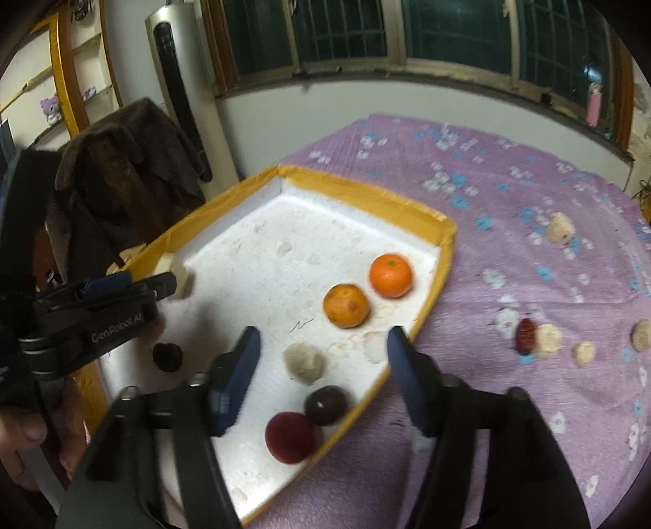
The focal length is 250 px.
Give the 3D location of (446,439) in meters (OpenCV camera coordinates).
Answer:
(0.033, 0.046, 0.050)

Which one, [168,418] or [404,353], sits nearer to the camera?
[168,418]

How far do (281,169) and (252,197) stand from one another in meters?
0.048

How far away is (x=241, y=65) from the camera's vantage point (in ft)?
4.331

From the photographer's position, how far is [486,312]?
0.543ft

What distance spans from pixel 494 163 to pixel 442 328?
1.210 feet

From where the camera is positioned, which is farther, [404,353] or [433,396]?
[404,353]

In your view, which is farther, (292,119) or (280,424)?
(292,119)

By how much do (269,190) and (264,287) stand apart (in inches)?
5.45

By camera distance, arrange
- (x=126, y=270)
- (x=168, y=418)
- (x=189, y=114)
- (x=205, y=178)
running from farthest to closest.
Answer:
(x=205, y=178) → (x=189, y=114) → (x=126, y=270) → (x=168, y=418)

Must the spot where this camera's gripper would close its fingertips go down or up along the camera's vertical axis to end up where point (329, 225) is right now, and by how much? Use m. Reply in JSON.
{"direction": "up", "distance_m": 0.081}

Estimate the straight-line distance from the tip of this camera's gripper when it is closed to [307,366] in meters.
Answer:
0.027

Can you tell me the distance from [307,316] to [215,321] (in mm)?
76

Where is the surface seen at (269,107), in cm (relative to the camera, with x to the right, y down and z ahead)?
(-35.2, -105.6, 137.2)

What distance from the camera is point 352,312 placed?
159mm

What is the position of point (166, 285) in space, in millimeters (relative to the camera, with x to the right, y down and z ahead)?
(-116, 12, 159)

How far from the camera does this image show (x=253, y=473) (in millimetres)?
109

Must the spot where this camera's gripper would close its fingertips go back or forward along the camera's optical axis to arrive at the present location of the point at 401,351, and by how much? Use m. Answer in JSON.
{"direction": "back", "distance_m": 0.036}

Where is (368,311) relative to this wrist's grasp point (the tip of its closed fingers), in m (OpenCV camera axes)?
(0.030, -0.007, 0.041)

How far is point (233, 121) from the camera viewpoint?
5.188 feet

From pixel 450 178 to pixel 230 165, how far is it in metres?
1.776

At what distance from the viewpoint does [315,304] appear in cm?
19.2

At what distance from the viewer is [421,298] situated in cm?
18.4

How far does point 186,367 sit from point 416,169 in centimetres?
37.4

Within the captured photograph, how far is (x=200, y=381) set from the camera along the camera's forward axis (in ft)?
0.241

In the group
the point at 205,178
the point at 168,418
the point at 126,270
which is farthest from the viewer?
the point at 205,178

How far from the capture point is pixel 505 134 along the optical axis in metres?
0.808
